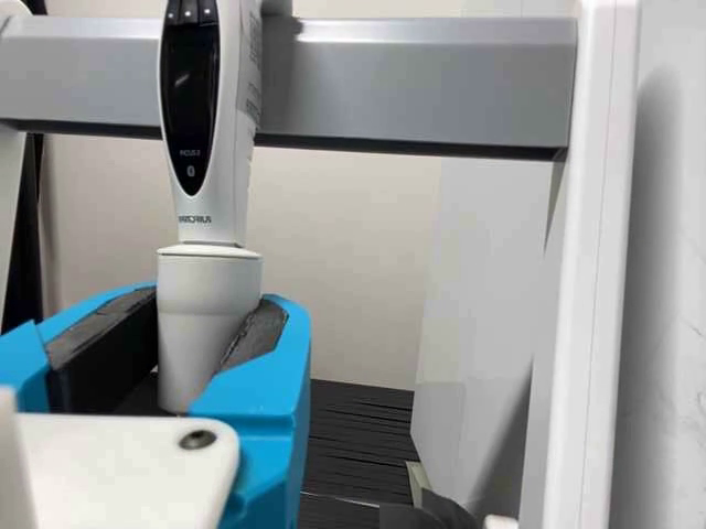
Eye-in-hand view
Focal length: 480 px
Quick one: depth of the spot at column 449, row 368 in inches? Roughly is fine. 17 inches
Estimate the camera's range to the spot at column 549, row 308. (in inches) Roughly is fine. 7 inches
What's the as-the-crow-flies distance from the spot at column 330, row 148 to the spot at column 408, row 314 in inches? Roughly is fine. 23 inches
From the camera, how far is the spot at column 413, row 234 in inches? Roughly is fine. 30 inches
depth from camera for the spot at column 441, row 479
(in inches) Roughly is fine. 16 inches
